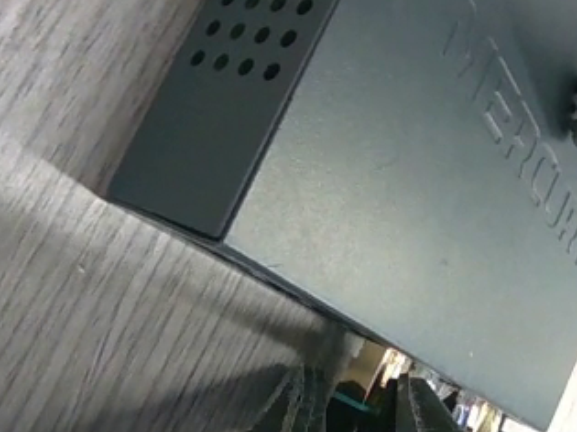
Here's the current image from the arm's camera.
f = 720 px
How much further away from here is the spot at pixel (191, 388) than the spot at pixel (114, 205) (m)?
0.021 m.
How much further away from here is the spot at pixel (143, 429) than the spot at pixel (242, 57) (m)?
0.020 m.
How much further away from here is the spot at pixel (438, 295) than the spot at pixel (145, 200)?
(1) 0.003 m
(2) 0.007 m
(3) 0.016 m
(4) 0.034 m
4
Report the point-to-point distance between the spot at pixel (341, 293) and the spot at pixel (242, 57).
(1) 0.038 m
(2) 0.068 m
1
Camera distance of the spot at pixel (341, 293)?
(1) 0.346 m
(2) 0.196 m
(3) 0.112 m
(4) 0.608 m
3
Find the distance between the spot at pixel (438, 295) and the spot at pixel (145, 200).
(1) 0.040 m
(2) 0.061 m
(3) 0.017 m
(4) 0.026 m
2
